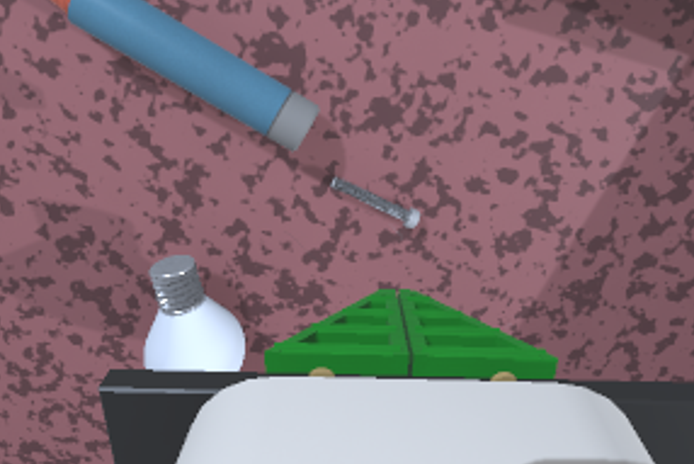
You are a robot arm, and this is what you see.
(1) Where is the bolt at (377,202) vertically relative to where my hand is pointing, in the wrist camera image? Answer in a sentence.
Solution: According to the wrist camera, the bolt at (377,202) sits relative to the claw's center line at 6 millimetres up.
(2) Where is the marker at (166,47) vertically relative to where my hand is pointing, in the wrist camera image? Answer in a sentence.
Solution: According to the wrist camera, the marker at (166,47) sits relative to the claw's center line at 65 millimetres up.
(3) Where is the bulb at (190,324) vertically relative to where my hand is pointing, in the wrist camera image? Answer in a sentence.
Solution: According to the wrist camera, the bulb at (190,324) sits relative to the claw's center line at 34 millimetres down.
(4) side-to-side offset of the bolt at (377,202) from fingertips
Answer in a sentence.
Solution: To be in line with the bolt at (377,202), the fingertips should slide 5 millimetres to the left.
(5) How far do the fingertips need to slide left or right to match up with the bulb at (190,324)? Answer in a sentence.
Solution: Lining my fingers up with the bulb at (190,324) takes a sideways move of 74 millimetres to the left.
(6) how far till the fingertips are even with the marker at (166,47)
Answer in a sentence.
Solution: Projected onto the approach axis, the distance from the fingertips to the marker at (166,47) comes to 44 millimetres.
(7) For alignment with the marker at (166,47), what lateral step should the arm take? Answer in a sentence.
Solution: Measured left/right from the fingertips, the marker at (166,47) sits 73 millimetres to the left.
